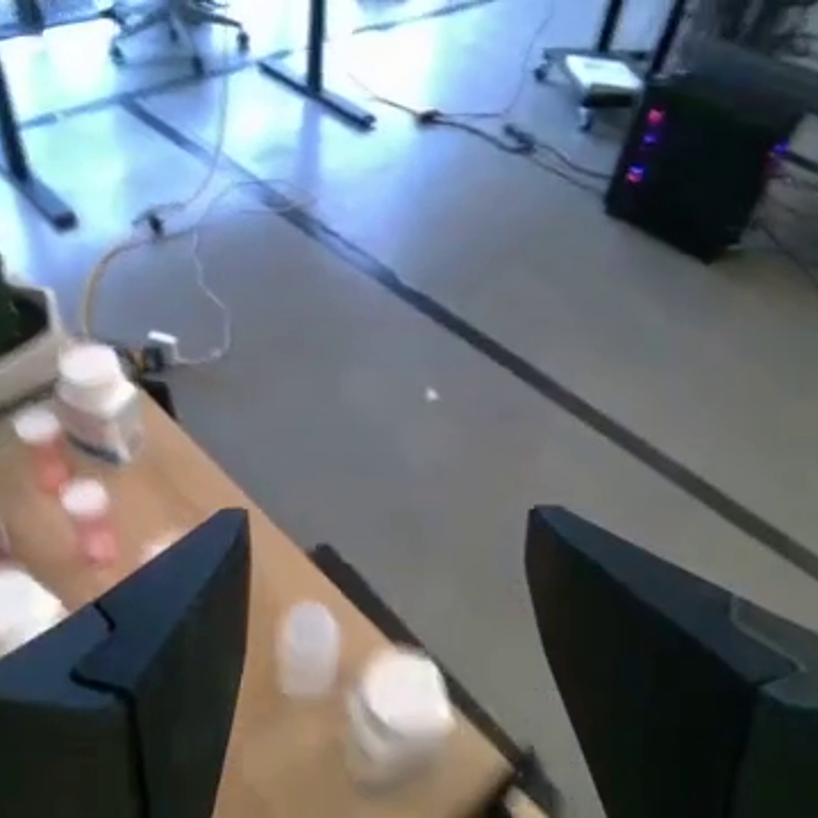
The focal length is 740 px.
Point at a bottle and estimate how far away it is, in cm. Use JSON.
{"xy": [96, 394], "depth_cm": 48.9}
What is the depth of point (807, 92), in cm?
223.1
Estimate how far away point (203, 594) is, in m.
0.077
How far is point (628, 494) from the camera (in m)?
1.853
